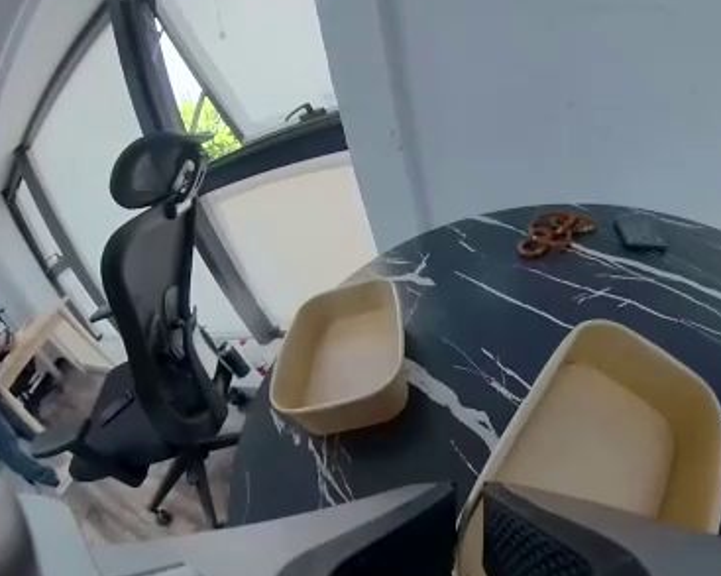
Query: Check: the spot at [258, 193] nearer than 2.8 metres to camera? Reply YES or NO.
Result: YES.
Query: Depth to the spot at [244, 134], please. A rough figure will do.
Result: 1.37 metres.
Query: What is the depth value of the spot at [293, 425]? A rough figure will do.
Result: 0.27 metres.
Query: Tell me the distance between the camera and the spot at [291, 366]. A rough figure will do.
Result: 0.29 metres.
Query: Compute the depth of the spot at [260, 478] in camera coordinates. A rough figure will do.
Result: 0.23 metres.
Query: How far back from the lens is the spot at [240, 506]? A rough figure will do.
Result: 0.22 metres.
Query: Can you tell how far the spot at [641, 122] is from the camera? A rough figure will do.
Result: 0.34 metres.
